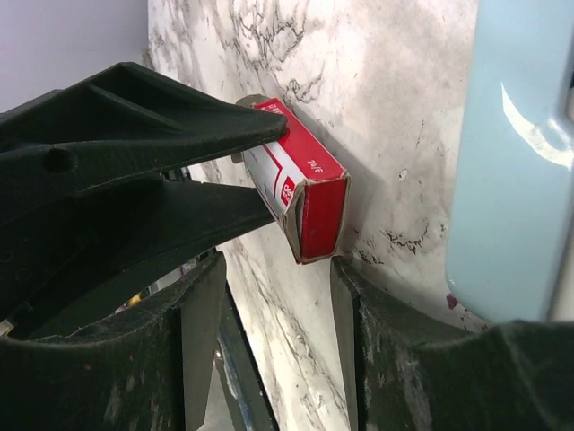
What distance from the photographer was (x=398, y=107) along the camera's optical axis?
110 mm

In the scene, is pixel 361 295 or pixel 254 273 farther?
pixel 254 273

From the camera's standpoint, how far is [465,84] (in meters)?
0.089

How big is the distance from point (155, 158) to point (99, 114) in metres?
0.040

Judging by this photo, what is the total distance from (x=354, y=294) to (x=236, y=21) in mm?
189

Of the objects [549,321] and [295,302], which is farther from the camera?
[295,302]

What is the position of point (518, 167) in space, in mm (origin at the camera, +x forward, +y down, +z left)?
(79, -12, -52)

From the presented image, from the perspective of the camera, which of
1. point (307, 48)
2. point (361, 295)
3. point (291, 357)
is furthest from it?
point (291, 357)

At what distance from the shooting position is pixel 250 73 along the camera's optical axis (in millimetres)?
205

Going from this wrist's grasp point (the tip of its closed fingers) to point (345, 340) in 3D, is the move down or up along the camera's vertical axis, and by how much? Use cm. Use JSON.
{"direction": "down", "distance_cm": 1.8}

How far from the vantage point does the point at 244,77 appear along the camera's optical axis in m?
0.214

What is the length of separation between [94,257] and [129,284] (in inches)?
0.78

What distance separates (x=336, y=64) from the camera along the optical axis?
0.437 ft

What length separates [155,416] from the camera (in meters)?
0.075

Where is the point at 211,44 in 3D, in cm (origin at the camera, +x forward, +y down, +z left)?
(26.1, -12.9, 5.9)

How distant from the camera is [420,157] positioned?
105mm

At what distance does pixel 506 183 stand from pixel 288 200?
0.066 m

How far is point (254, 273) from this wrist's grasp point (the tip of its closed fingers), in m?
0.105

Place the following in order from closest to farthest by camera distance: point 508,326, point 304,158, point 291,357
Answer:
point 508,326 → point 304,158 → point 291,357

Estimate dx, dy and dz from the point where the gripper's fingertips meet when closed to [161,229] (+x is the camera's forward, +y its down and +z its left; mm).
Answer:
(10, -14, 52)

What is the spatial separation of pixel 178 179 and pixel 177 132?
30.1 cm

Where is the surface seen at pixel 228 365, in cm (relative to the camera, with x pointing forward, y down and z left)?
(34.8, 14.7, 6.1)

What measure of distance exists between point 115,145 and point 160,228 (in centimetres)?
5.1

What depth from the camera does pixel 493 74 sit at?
3.24 inches

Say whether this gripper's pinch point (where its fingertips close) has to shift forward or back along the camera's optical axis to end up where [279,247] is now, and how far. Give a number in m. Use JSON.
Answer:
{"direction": "forward", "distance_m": 0.056}

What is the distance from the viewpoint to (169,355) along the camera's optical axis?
3.25 inches
